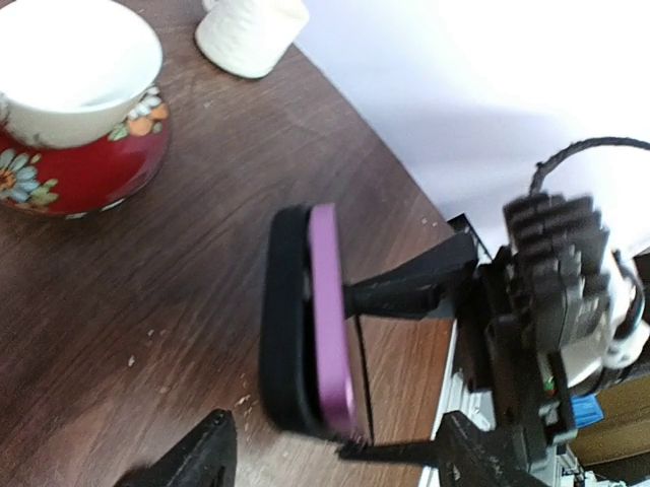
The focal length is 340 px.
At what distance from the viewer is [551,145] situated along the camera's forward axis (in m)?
0.459

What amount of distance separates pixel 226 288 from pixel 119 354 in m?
0.089

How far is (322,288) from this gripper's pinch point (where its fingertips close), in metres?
0.044

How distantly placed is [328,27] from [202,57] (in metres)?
0.269

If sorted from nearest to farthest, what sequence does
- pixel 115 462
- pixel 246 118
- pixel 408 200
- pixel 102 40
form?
pixel 115 462 < pixel 102 40 < pixel 246 118 < pixel 408 200

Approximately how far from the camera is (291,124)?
1.176ft

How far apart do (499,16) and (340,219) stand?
15.31 inches

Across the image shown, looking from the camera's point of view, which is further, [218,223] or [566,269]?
[218,223]

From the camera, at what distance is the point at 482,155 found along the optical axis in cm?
51.5

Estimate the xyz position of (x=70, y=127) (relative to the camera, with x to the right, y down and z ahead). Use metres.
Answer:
(-0.135, -0.065, 0.131)

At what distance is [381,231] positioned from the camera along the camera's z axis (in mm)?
394

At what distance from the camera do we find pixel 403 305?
6.49 inches

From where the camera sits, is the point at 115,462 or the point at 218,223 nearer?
the point at 115,462

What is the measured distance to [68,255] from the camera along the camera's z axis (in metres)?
0.160

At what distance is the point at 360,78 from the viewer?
51.3 cm

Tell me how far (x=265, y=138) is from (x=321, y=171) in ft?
0.238

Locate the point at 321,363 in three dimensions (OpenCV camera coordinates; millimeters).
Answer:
(-3, 26, 77)

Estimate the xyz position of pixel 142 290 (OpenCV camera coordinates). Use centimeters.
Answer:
(-11.8, 2.3, 18.7)

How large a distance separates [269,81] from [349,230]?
20.1cm

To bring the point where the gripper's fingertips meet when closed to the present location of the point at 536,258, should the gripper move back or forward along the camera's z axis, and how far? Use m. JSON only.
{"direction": "back", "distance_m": 0.017}

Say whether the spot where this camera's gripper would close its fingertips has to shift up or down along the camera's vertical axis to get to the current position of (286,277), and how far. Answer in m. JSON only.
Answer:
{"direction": "up", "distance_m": 0.047}

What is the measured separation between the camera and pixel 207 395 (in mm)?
190

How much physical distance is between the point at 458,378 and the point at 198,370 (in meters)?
0.319

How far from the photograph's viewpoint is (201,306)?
0.212 meters

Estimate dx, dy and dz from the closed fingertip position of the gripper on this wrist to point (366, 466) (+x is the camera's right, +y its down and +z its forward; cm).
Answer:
(2.5, 12.3, 15.2)

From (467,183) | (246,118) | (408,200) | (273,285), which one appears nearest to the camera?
(273,285)
